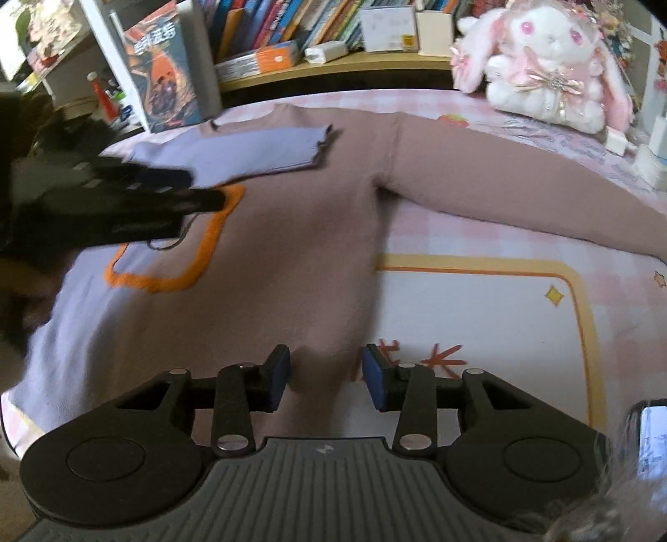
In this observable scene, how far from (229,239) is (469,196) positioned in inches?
7.55

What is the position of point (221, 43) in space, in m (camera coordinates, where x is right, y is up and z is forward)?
(-0.183, 0.425, 0.425)

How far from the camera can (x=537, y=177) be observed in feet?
0.69

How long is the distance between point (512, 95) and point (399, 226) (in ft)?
0.78

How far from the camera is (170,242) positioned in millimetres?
258

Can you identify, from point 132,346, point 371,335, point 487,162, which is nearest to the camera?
point 371,335

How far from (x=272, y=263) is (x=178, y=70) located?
412 mm

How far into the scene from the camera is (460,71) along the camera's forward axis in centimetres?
30.3

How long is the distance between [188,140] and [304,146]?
0.688 ft

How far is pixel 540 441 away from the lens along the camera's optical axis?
4.7 cm

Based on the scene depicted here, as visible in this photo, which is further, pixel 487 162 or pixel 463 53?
pixel 463 53

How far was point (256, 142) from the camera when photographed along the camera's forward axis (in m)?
0.32

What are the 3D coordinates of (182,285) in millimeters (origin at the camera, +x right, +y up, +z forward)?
(-107, -6, 222)

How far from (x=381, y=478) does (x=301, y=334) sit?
13.4 centimetres

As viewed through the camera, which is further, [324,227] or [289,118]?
[289,118]

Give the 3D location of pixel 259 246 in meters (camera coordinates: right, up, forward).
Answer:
(-0.046, 0.023, 0.226)

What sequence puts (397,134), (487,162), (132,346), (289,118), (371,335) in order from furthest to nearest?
(289,118) > (397,134) > (487,162) > (132,346) > (371,335)

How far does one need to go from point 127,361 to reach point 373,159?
0.857 feet

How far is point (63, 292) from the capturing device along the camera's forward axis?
0.871ft

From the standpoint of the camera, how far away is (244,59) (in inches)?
16.35

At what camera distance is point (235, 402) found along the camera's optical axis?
72mm

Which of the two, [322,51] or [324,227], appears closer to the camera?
[324,227]

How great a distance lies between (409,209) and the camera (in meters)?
0.23
